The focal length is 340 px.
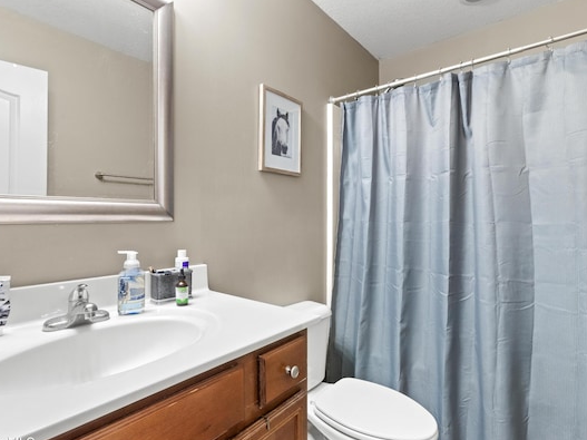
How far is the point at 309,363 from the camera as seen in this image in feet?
4.81

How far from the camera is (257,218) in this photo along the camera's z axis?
1.46 metres

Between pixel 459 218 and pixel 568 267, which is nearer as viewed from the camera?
pixel 568 267

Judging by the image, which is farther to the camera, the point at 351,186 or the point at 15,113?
the point at 351,186

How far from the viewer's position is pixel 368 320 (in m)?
1.75

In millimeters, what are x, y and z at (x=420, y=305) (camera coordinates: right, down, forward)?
(610, 414, 1616)

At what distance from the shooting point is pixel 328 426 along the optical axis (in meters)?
1.22

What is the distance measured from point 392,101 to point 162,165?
120cm

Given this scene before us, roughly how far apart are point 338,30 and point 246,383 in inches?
77.6

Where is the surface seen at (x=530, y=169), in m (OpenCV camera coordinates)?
(0.94, -0.20, 1.35)

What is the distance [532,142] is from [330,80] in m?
1.06

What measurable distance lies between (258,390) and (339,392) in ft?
2.53

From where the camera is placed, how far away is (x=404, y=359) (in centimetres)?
163

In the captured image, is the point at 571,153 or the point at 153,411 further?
the point at 571,153

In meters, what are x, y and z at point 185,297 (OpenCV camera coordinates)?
(-0.32, 0.23, 1.00)

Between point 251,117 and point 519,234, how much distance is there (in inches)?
47.6

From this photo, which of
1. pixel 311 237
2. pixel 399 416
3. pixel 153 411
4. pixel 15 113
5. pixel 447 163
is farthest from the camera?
pixel 311 237

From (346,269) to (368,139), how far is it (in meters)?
0.70

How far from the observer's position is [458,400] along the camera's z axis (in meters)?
1.50

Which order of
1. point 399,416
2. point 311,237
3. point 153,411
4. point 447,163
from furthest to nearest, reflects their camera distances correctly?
point 311,237, point 447,163, point 399,416, point 153,411

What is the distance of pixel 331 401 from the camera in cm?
131

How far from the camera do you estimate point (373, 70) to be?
7.73 ft

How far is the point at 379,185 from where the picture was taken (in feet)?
5.78
